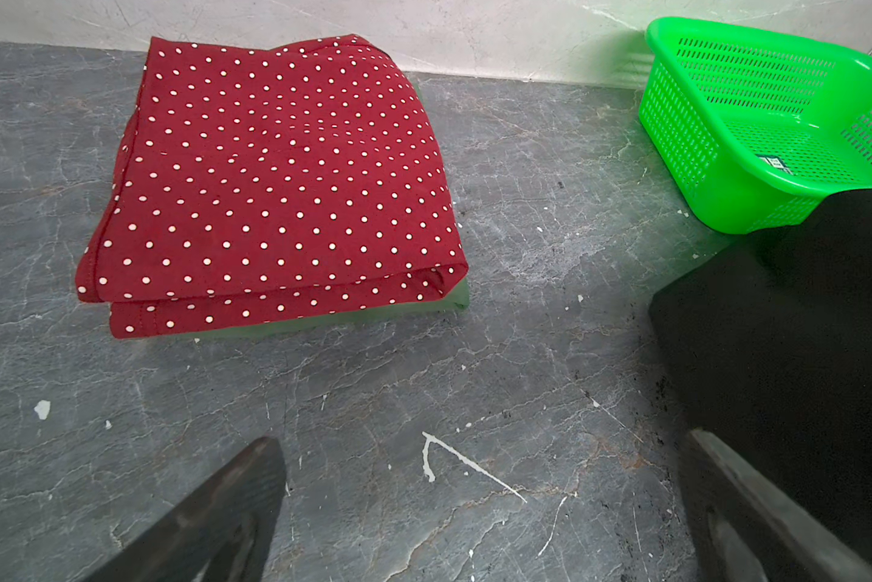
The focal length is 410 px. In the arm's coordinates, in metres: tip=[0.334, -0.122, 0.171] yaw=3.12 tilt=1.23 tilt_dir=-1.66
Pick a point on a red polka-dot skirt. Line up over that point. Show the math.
Red polka-dot skirt: at (279, 211)
Spot straight below the gripper: (425, 562)
Gap right in the picture ≈ -0.105 m
Gap up in the picture ≈ 0.143 m
Picture right, in the arm's axes = (cos(yaw), sin(yaw)) = (cos(3.12), sin(3.12)) = (-1.000, 0.022)
Picture up, in the arm's axes = (-sin(yaw), cos(yaw)) = (-0.022, -1.000)
Move = gap right * picture right + gap up * picture up = -0.105 * (-1.000, 0.022) + 0.143 * (-0.022, -1.000) = (0.102, -0.145) m
New position = tip + move = (0.334, -0.122) + (0.102, -0.145) = (0.436, -0.267) m
Distance to move = sqrt(0.102^2 + (-0.145)^2) = 0.177 m
Lined up already (within 0.02 m)? 0.177 >= 0.02, so no
